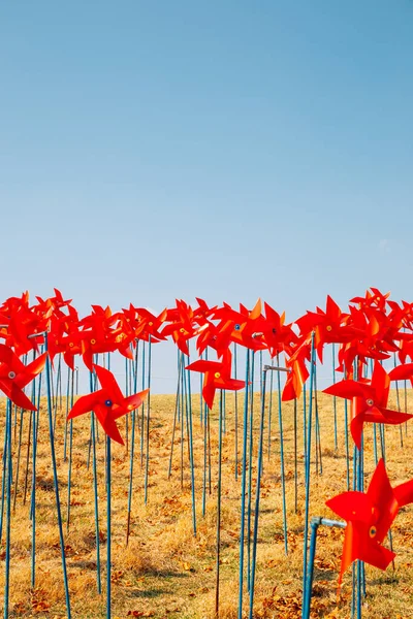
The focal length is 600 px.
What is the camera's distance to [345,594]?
646cm

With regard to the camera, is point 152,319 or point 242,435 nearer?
point 152,319

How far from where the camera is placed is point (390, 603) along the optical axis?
6.29 metres

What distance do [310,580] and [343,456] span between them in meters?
10.4

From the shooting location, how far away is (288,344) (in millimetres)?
7355

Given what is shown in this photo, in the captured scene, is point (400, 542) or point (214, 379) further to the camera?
point (400, 542)

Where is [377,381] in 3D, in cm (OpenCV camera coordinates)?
(121, 51, 423)

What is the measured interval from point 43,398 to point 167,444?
5546mm

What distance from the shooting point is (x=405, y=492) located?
3061 mm

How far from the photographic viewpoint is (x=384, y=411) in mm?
4191

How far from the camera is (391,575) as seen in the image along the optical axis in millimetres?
6965

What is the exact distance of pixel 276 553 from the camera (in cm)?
759

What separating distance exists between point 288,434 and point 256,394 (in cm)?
479

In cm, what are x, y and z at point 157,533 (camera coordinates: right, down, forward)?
(-71, 325, 868)

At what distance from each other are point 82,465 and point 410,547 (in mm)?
6964

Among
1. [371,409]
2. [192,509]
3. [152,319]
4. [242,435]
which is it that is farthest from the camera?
[242,435]

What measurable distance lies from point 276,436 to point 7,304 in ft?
25.5

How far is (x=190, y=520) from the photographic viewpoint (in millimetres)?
8922

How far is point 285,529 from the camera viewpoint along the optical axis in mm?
7629

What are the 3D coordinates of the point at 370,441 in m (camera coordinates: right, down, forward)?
(3.70, 2.98, 13.56)

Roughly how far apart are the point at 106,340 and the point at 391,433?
9054 mm

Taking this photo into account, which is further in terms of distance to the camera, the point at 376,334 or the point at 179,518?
the point at 179,518

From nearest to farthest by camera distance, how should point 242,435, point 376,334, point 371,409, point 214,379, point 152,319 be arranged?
point 371,409, point 214,379, point 376,334, point 152,319, point 242,435
